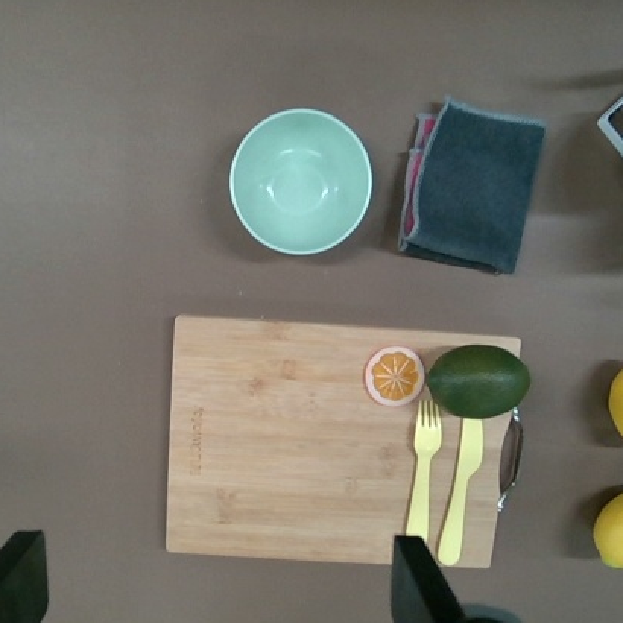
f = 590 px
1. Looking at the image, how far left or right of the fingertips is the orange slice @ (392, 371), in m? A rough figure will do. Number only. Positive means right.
0.14
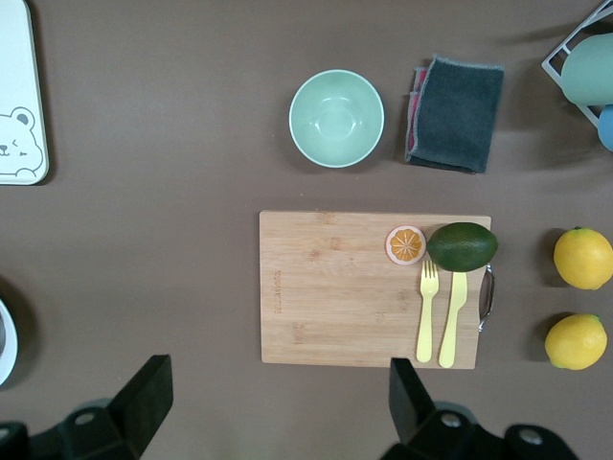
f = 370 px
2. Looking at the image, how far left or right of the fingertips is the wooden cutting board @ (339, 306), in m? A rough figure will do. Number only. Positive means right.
0.06
